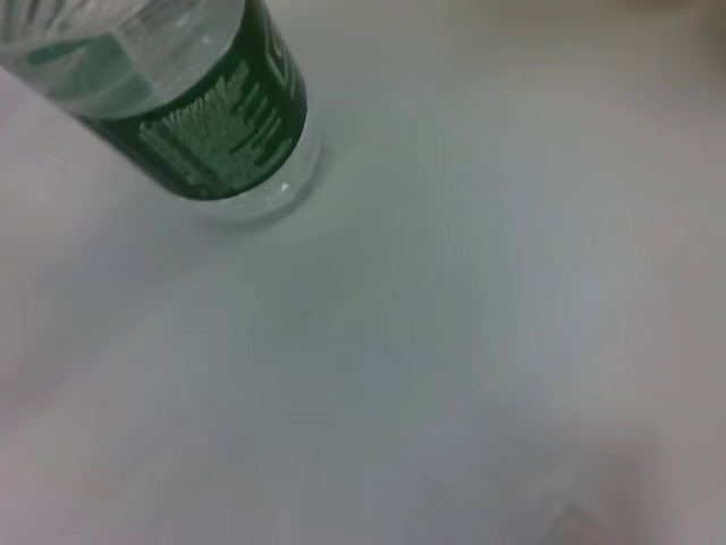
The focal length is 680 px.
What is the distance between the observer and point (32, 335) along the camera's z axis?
0.786ft

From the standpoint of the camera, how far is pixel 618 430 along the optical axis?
0.198 meters

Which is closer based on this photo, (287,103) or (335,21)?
(287,103)

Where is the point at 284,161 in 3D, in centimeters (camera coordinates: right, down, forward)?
(-2.6, -3.4, 20.8)

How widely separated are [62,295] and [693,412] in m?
0.206

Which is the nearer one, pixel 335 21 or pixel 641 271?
pixel 641 271

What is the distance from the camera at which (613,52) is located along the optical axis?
229mm

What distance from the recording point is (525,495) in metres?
0.198

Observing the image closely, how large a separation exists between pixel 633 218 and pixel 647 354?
42 mm

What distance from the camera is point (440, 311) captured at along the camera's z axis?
0.216 m

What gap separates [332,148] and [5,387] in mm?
139

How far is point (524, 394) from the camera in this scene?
20.5cm

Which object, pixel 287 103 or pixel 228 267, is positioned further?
pixel 228 267

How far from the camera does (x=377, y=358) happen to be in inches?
8.51

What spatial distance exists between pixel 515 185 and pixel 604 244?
33 millimetres

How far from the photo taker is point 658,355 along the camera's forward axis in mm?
201

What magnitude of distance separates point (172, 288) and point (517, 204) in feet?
0.389

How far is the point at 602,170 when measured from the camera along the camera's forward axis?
0.219 meters

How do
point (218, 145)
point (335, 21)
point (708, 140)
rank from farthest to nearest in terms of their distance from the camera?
point (335, 21)
point (708, 140)
point (218, 145)

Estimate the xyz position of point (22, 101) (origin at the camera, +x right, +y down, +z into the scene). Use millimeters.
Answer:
(-134, -67, 268)

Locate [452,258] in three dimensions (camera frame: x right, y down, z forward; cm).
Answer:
(2.6, -0.5, 22.0)

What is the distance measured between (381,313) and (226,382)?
55 millimetres

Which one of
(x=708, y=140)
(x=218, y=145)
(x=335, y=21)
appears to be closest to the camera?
(x=218, y=145)
